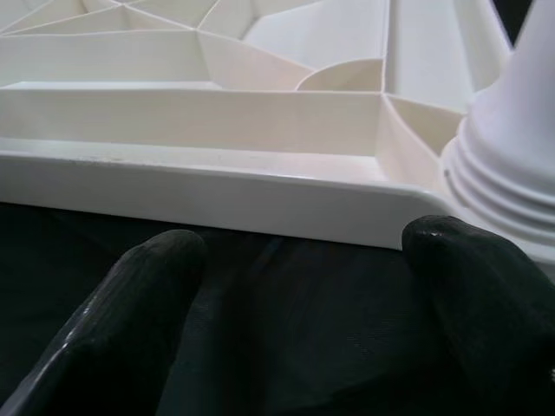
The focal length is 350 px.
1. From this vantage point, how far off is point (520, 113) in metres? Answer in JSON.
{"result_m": 0.076}
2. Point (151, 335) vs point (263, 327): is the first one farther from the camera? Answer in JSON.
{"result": false}
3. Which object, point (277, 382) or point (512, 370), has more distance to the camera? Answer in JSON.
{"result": "point (277, 382)"}
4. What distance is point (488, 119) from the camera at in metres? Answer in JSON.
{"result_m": 0.083}
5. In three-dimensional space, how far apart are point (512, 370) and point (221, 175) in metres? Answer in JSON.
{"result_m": 0.083}
